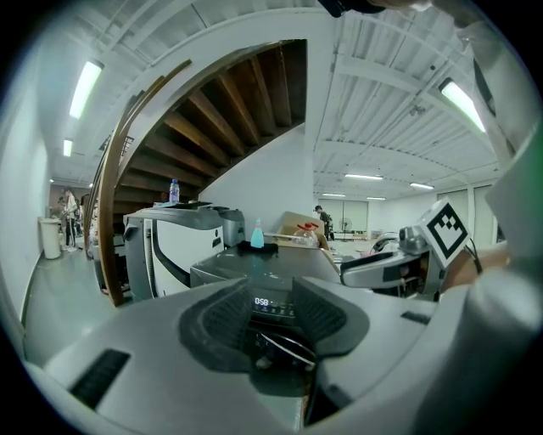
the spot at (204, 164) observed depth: 155.8 cm
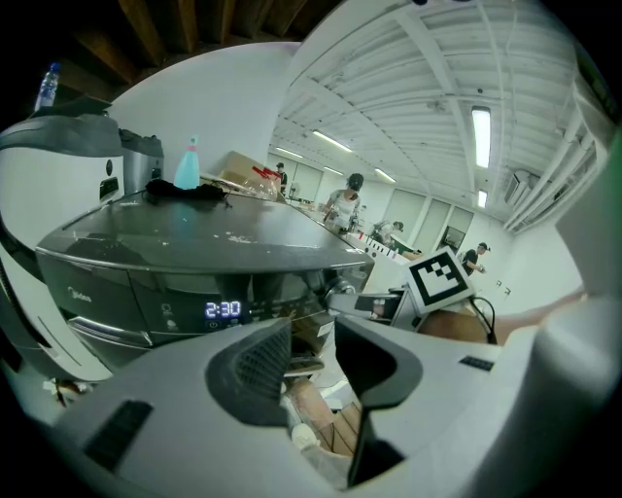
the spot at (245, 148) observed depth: 122.4 cm
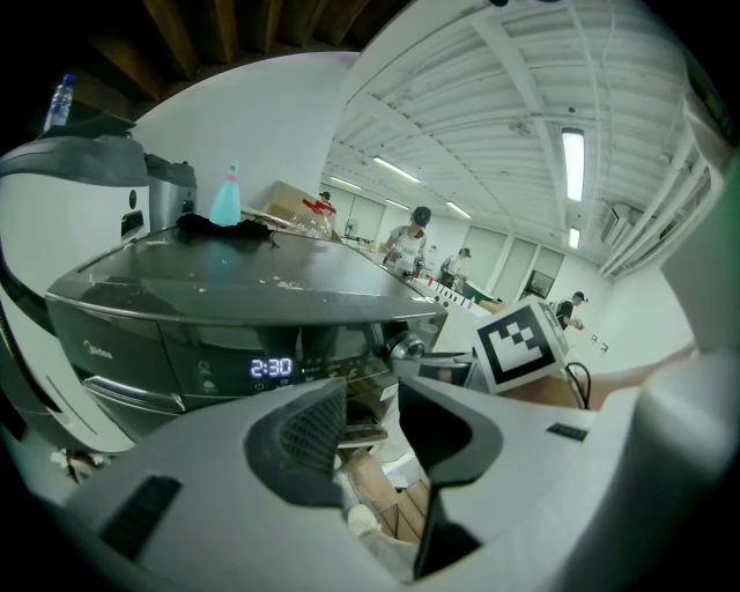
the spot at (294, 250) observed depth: 38.5 cm
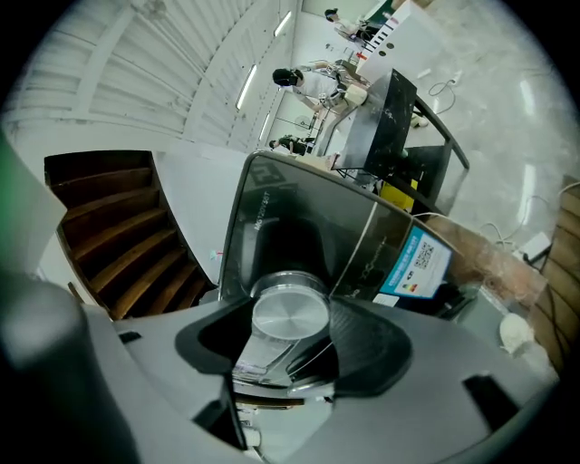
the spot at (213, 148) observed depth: 184.9 cm
